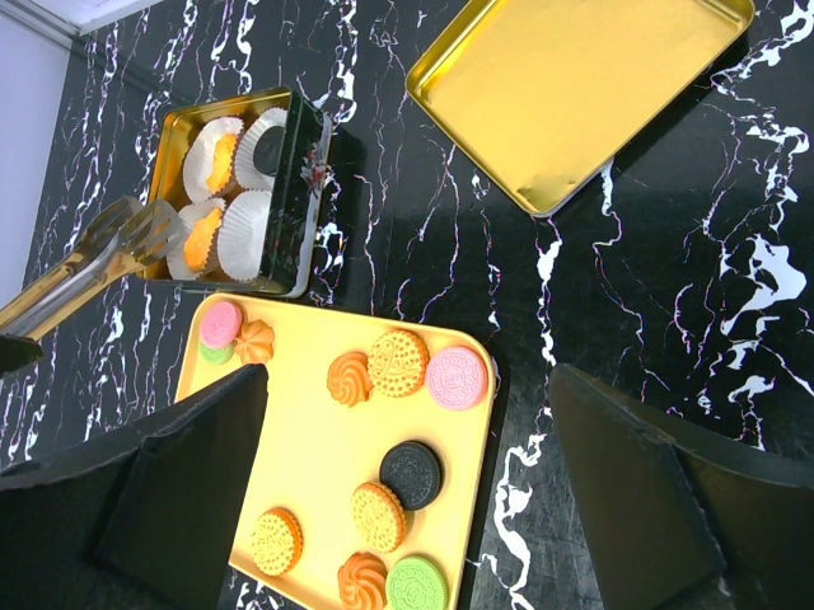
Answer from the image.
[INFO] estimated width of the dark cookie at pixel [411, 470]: 4.4 cm
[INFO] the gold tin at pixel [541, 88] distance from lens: 35.3 cm
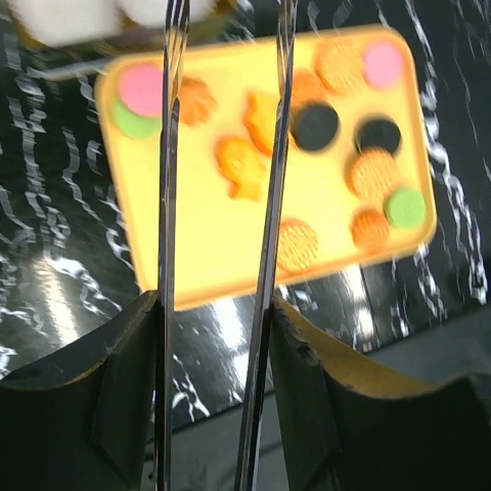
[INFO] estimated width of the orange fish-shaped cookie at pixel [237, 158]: 3.4 cm
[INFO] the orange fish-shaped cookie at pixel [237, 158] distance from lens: 35.5 cm
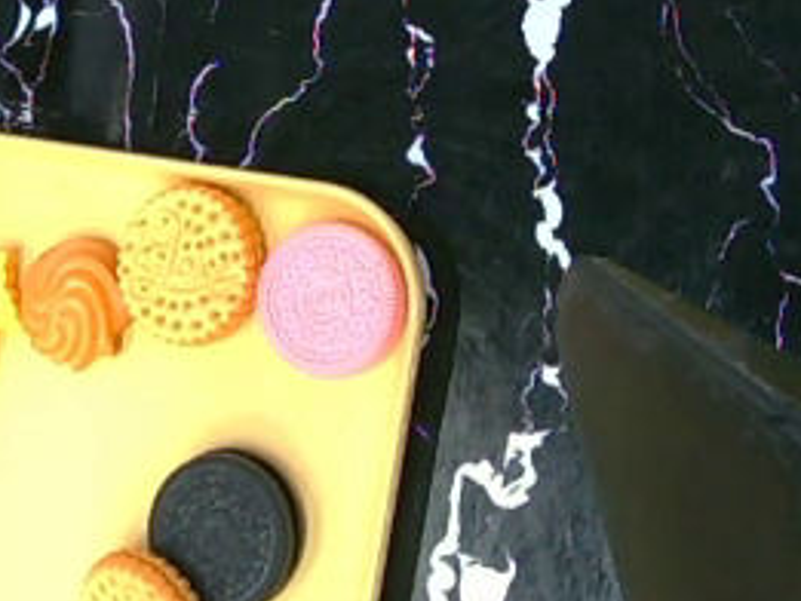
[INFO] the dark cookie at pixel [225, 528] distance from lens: 34.0 cm
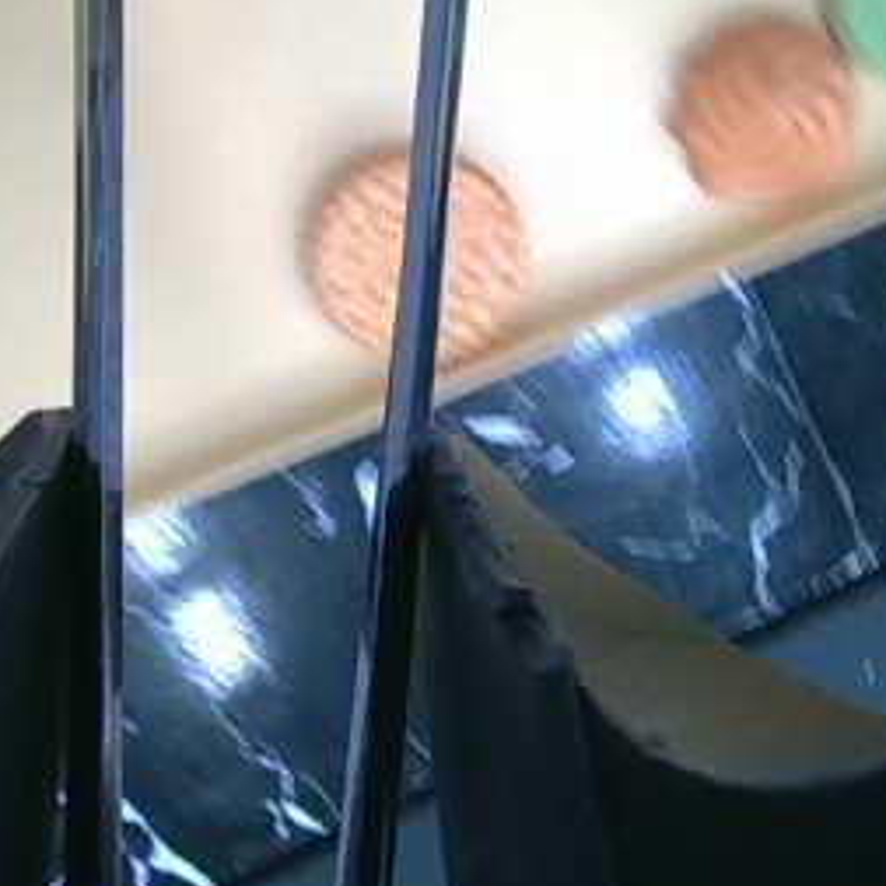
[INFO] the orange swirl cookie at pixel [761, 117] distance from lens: 29.5 cm
